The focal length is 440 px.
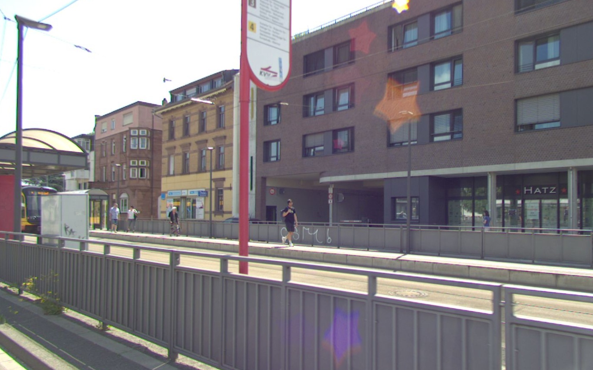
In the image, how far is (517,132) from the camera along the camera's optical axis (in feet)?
69.3

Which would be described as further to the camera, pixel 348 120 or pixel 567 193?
pixel 348 120

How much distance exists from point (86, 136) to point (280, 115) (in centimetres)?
4178

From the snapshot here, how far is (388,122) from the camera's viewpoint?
2707cm

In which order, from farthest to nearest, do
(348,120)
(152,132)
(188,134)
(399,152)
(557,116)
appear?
(152,132) → (188,134) → (348,120) → (399,152) → (557,116)

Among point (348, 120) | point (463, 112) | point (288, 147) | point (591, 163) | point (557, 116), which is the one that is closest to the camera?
point (591, 163)

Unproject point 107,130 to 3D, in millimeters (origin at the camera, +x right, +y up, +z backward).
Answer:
(-25043, 6989, -59662)

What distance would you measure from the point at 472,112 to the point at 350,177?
8.86m

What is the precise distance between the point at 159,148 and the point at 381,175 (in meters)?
35.7

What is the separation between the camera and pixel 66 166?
10.8m

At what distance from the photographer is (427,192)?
2465 centimetres

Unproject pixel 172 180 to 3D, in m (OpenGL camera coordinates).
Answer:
(-12.97, 0.37, -46.47)

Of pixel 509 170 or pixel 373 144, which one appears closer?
pixel 509 170

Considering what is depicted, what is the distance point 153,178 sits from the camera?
54002mm

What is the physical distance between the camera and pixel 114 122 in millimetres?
58147

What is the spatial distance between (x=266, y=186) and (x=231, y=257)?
819 inches

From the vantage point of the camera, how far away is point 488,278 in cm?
1006

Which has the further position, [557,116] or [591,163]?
[557,116]

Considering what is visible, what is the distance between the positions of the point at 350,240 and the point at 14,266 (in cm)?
1115

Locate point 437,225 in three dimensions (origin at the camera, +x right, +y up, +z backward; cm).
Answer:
(453, -127, -1368)

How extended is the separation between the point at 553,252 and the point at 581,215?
11695 millimetres

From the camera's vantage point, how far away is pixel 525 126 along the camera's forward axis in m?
21.7

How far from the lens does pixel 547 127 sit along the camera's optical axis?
20.4m
